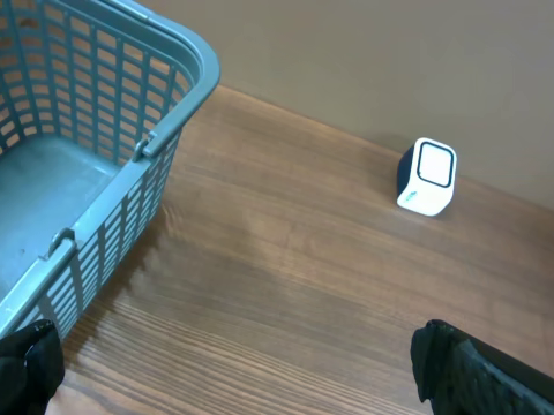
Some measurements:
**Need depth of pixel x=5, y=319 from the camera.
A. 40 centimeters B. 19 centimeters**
B

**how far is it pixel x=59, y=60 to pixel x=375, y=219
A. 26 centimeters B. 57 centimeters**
B

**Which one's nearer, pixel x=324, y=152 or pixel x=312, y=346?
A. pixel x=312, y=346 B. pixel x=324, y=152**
A

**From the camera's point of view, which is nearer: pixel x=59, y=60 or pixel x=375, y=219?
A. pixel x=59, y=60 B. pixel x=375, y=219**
A

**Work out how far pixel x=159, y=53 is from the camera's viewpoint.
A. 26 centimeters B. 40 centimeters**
B

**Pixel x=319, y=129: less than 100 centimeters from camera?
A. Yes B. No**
A

